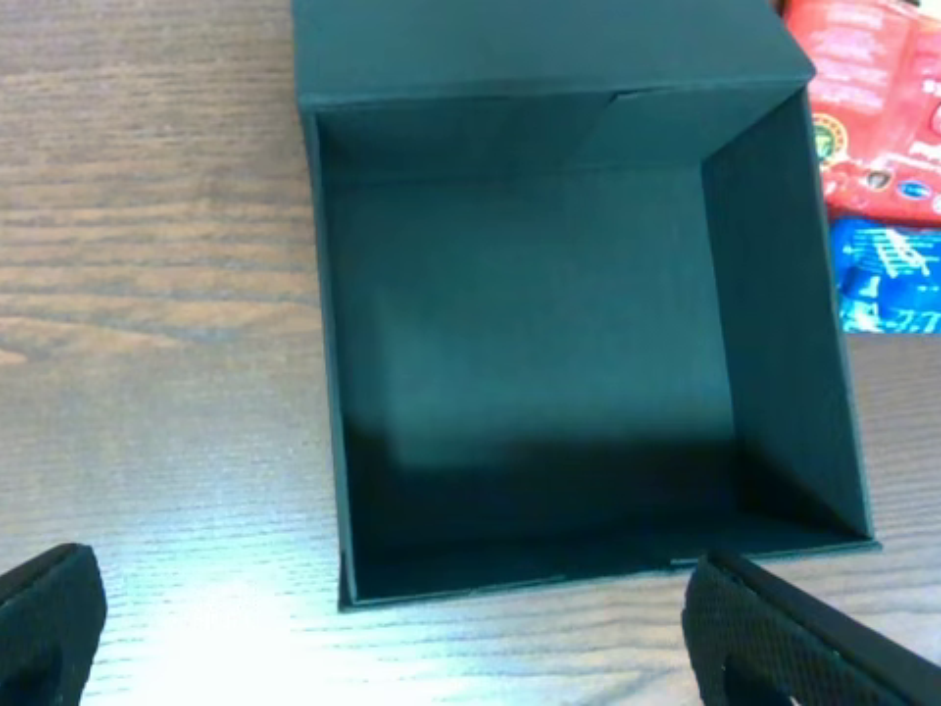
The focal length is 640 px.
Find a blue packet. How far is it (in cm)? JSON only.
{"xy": [922, 277], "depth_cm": 28.5}
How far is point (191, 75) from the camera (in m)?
0.311
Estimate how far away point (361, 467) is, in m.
0.300
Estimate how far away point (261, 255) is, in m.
0.306
